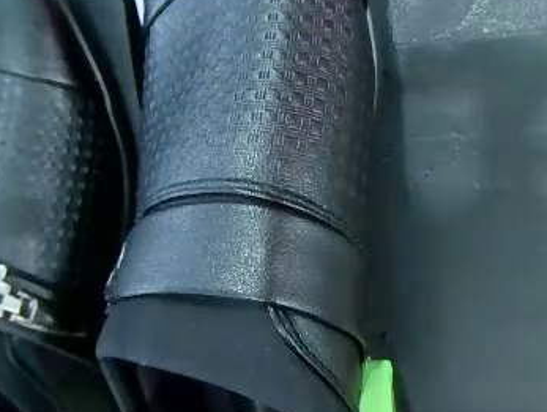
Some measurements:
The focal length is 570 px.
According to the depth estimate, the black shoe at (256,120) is 13 centimetres from the camera.
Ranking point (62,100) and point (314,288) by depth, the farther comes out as point (62,100).
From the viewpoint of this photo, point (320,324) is 12 centimetres away.
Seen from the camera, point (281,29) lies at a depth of 14 centimetres.
